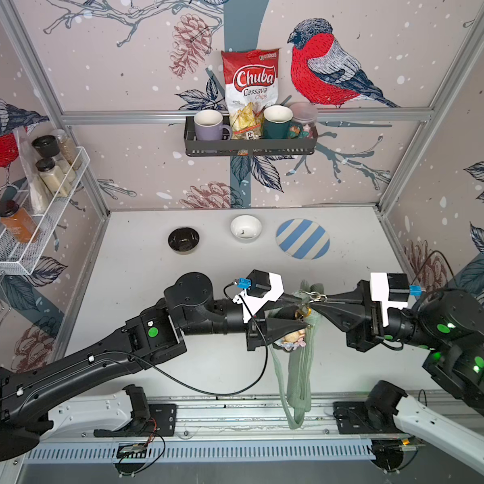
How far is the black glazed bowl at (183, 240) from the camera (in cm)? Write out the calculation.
Actual size ≈ 11.5 cm
Edges: (167, 240), (199, 240)
Size in pixels = 199 - 167 = 32 px
Focal length ≈ 290 px
Depth = focal length · actual size / size in pixels = 290 · 11.5 / 32 = 104.2 cm
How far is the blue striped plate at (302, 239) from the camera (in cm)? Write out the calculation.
Actual size ≈ 20.7 cm
Edges: (276, 239), (329, 239)
Size in pixels = 329 - 276 = 53 px
Depth = focal length · actual size / size in pixels = 290 · 20.7 / 53 = 113.3 cm
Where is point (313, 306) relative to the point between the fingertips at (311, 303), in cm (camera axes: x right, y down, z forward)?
0.3, 0.4, -0.3
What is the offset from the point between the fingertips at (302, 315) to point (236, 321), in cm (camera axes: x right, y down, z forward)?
-11.5, 0.0, -3.3
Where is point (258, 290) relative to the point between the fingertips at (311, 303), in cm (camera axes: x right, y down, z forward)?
-9.6, -3.7, -7.4
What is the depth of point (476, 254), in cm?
81.1
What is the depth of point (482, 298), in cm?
79.9
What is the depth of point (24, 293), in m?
0.812
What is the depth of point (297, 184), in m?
1.230
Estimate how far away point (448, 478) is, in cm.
67.1
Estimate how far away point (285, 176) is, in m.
1.202
